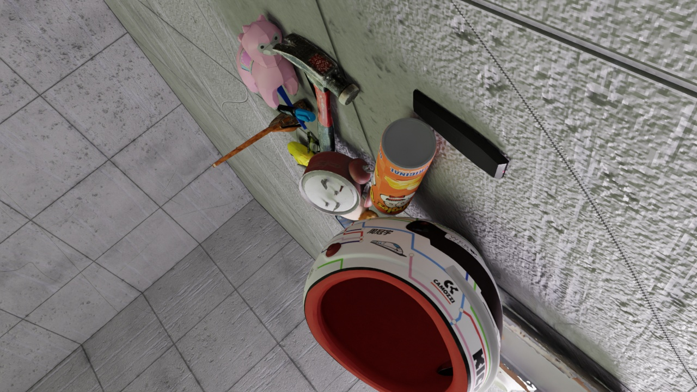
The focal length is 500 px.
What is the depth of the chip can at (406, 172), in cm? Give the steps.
Edge pixels: (422, 121), (377, 211)
Physical span across the line of sight ≈ 13.1 cm
Span in pixels = sqrt((422 - 377)^2 + (211 - 121)^2) = 101 px
Distance from the camera = focal length * physical span / span in pixels = 500 * 13.1 / 101 = 64.9 cm
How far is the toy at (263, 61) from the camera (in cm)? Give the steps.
Edge pixels: (246, 24), (276, 108)
Physical span across the line of sight ≈ 13.8 cm
Span in pixels = sqrt((276 - 246)^2 + (108 - 24)^2) = 89 px
Distance from the camera = focal length * physical span / span in pixels = 500 * 13.8 / 89 = 77.5 cm
